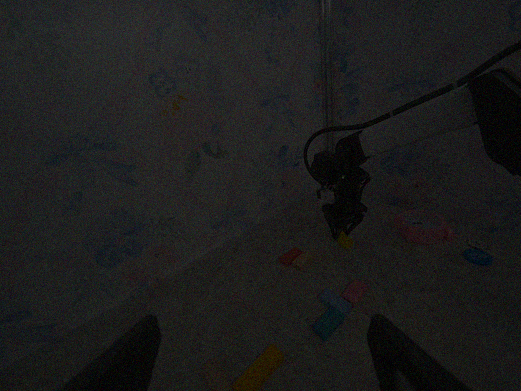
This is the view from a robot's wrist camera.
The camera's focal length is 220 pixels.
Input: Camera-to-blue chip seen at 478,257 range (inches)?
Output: 19.1
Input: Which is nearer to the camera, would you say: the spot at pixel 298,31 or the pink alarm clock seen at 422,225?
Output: pink alarm clock seen at 422,225
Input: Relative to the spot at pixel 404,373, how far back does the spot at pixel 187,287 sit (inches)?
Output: 19.7
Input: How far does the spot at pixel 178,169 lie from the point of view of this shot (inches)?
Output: 24.2
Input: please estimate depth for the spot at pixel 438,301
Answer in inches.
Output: 16.3
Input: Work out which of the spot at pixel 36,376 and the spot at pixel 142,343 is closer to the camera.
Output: spot at pixel 142,343
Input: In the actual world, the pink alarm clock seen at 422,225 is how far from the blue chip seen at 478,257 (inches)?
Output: 5.0
